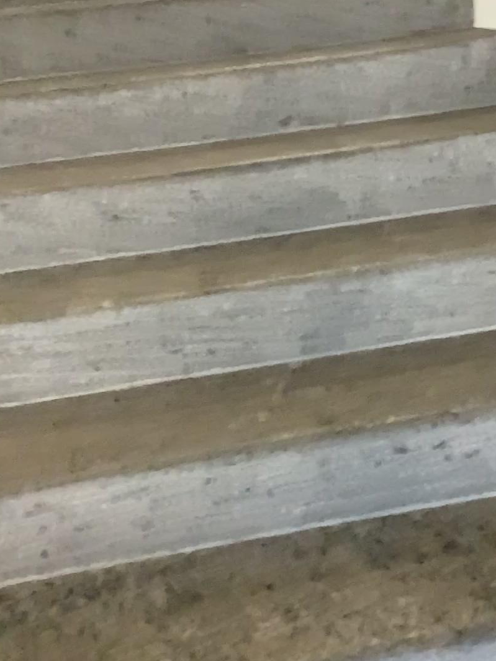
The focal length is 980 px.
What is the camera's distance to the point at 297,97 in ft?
7.08

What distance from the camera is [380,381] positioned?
1.55 m

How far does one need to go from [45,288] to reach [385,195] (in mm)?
678

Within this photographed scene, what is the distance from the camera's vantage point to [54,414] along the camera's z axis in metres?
1.58

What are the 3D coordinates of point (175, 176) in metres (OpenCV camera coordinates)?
(-0.14, -0.30, 1.91)

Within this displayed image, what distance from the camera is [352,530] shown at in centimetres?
144

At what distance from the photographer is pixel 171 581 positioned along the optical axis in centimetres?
137

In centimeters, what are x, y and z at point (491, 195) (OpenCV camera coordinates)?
(49, -27, 195)

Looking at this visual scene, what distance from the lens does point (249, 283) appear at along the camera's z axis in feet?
5.47

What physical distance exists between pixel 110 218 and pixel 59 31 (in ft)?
2.37

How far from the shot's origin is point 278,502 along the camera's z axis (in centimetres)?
144

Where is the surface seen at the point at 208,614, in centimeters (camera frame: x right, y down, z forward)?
(-5, 37, 129)

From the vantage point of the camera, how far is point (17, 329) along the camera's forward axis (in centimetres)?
162

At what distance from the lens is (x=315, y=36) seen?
2.39 m
